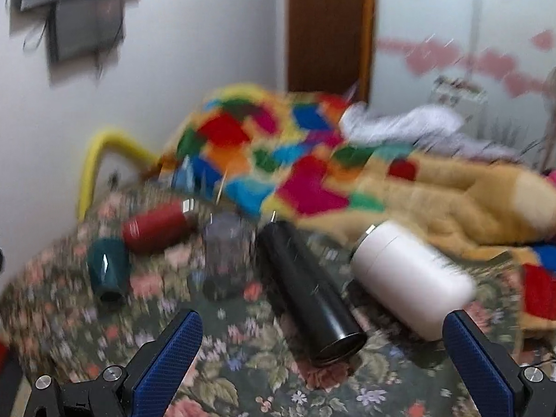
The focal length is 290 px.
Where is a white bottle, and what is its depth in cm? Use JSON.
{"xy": [410, 274], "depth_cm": 27.6}
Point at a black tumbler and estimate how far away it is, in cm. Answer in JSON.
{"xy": [310, 293], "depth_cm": 27.9}
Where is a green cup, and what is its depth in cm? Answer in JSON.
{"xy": [106, 270], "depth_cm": 29.9}
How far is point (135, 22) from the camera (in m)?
0.933
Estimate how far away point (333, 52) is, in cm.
226.8
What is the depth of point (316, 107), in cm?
100.7
